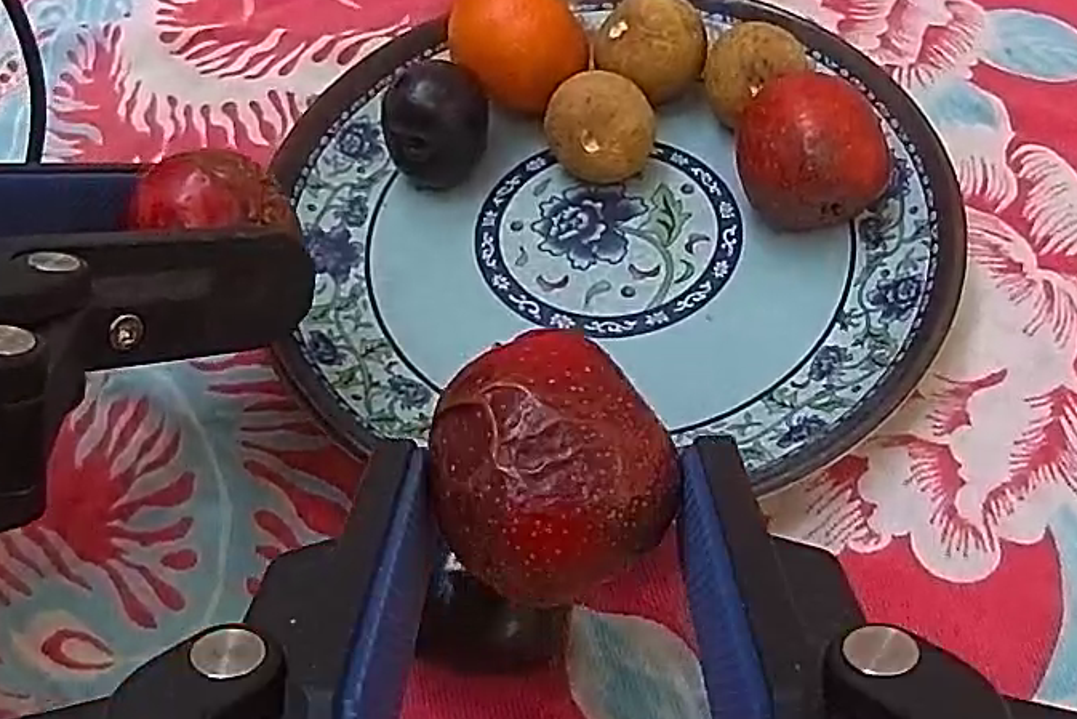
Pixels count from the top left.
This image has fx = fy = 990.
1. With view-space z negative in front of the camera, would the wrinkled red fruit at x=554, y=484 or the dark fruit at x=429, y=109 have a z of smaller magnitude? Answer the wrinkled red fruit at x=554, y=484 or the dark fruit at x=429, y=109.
the wrinkled red fruit
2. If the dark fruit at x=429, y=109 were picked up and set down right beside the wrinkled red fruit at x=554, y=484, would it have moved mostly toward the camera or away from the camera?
toward the camera
